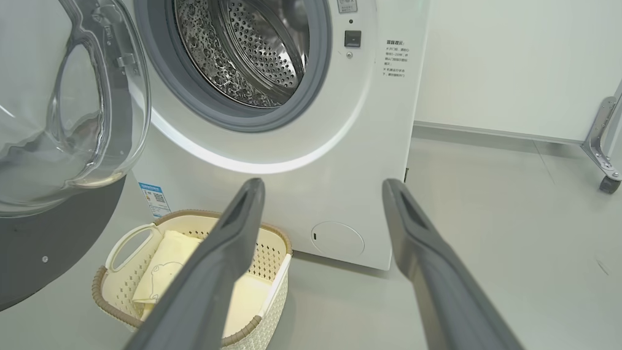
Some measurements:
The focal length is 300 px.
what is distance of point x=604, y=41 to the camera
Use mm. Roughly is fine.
780 millimeters.
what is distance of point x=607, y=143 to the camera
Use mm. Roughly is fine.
918 millimeters.
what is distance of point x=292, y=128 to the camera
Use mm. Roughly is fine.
507 millimeters.
